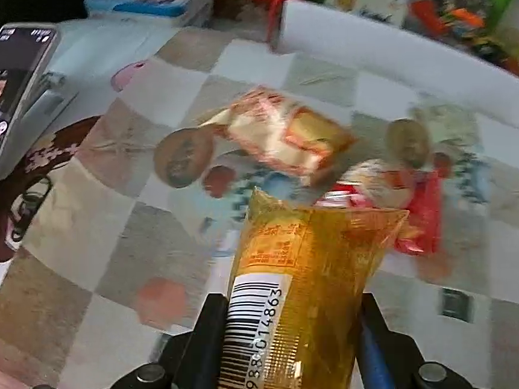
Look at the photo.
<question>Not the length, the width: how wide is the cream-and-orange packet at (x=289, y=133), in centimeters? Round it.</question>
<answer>5 centimeters.</answer>
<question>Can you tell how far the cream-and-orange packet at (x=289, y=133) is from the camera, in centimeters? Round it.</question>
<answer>22 centimeters.</answer>
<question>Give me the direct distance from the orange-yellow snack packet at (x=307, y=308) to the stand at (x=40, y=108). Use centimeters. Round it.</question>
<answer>28 centimeters.</answer>
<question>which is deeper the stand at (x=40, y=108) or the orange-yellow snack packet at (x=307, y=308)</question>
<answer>The stand.</answer>
